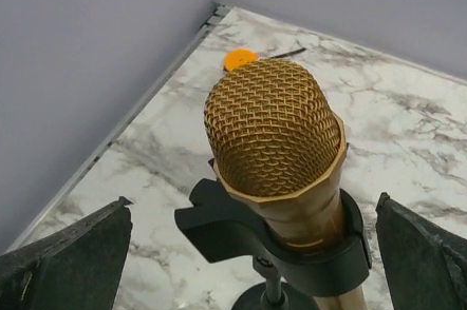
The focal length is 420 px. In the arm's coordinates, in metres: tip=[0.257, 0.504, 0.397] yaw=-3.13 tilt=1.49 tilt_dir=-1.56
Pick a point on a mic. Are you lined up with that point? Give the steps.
Mic: at (277, 138)
Spot straight below the gripper: (252, 210)
Gap right in the picture ≈ 0.009 m
Gap up in the picture ≈ 0.008 m
Picture right, in the arm's axes = (cos(yaw), sin(yaw)) = (cos(-3.13), sin(-3.13)) = (-1.000, -0.012)
Picture up, in the arm's axes = (-sin(yaw), cos(yaw)) = (0.012, -1.000)
Move = gap right × picture right + gap up × picture up = 0.009 × (-1.000, -0.012) + 0.008 × (0.012, -1.000) = (-0.009, -0.008) m
Target = tip + move = (0.257, 0.504) + (-0.009, -0.008) = (0.248, 0.496) m
Distance to move = √((-0.009)² + (-0.008)²) = 0.012 m
Lined up (within 0.02 m)? 0.012 < 0.02, so yes
